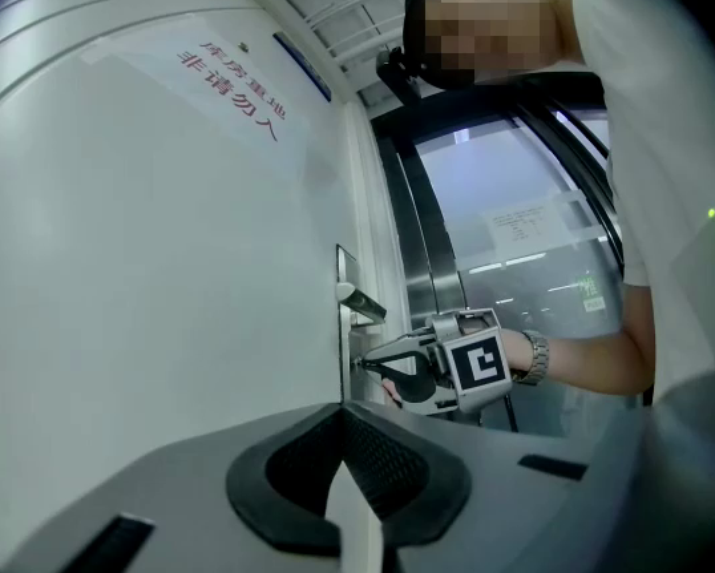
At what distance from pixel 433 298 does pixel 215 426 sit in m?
0.755

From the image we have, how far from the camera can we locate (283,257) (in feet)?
0.722

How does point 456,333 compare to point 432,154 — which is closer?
point 456,333

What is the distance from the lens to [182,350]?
102 mm

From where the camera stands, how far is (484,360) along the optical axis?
0.532 feet

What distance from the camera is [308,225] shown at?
28.2cm

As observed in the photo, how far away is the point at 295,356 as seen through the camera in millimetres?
199

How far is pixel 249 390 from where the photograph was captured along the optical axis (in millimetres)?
139

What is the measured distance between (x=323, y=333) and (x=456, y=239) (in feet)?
2.423

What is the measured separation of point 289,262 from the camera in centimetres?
22.7

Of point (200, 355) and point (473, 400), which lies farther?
point (473, 400)

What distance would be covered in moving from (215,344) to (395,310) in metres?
0.350

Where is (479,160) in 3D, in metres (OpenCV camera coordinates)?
(0.602, -0.627, 0.847)

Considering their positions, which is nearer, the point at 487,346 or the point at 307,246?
the point at 487,346

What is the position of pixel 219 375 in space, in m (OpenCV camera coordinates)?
(-0.103, 0.066, 0.120)

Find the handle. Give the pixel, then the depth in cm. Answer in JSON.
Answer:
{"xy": [359, 305], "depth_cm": 21.8}

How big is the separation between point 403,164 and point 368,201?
76.0cm

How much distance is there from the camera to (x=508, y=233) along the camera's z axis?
27.18 inches
